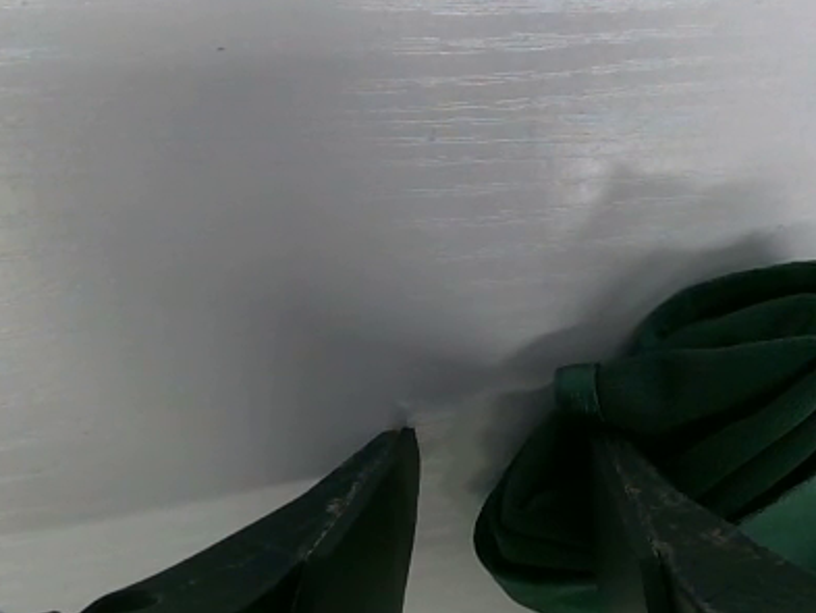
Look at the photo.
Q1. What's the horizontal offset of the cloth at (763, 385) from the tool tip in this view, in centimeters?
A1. In the left-right direction, the cloth at (763, 385) is displaced from the claw by 5 cm right.

